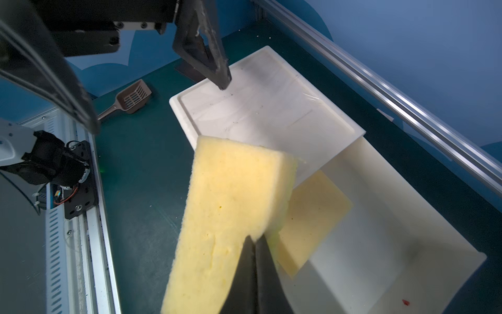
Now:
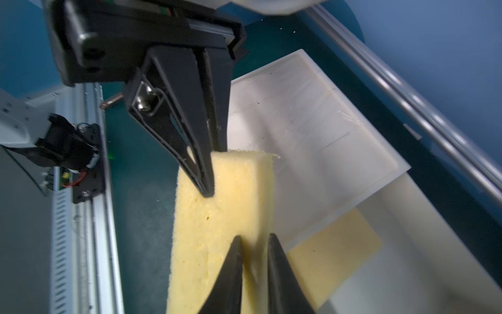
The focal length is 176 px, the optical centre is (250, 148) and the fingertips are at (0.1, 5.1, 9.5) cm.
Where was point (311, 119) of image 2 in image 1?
[279, 103]
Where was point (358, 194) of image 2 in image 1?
[321, 159]
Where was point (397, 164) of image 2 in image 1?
[354, 130]
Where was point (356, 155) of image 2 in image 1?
[319, 128]
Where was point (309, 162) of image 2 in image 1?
[278, 138]
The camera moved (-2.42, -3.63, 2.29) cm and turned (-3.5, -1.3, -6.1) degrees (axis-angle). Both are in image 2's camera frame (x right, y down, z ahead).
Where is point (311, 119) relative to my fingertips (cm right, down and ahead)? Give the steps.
In image 1: (279, 103)
Lens distortion: small
With the camera's turn undone = (279, 103) rotated by (3.5, 1.3, 6.1) degrees = (289, 95)
Parallax in y = 95 - 119 = -24 px
Pixels from centre = 95 - 148 = -53 px
Depth = (focal length * move down - pixels from centre * move ahead) / parallax = (176 * (-3.63) - (-53) * 2.29) / (-24) = (-638.88 - (-121.37)) / (-24) = -517.51 / (-24) = 21.6 cm
Right of the camera ~ 7.5 cm
Down from the camera ~ -3.2 cm
Offset = (right, down, depth) - fingertips = (7.5, -3.2, 21.6) - (0.1, 5.1, 9.5) = (7.4, -8.3, 12.1) cm
If I closed now, would that point be between the fingertips? no
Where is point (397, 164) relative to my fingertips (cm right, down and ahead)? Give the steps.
In image 1: (354, 130)
Lens distortion: small
With the camera's turn undone = (354, 130) rotated by (3.5, 1.3, 6.1) degrees = (362, 130)
Parallax in x = 362 - 397 = -35 px
Pixels from centre = 362 - 250 = 112 px
Depth = (focal length * move right - pixels from centre * move ahead) / parallax = (176 * (-2.42) - 112 * 2.29) / (-35) = (-425.92 - 256.48) / (-35) = -682.4 / (-35) = 19.5 cm
Right of the camera = (x - centre x) * depth / focal length = (397 - 250) * 19.5 / 176 = 16.3 cm
Down from the camera = (y - centre y) * depth / focal length = (164 - 148) * 19.5 / 176 = 1.8 cm
Offset = (right, down, depth) - fingertips = (16.3, 1.8, 19.5) - (0.1, 5.1, 9.5) = (16.2, -3.3, 10.0) cm
If I closed now, would that point be between the fingertips? no
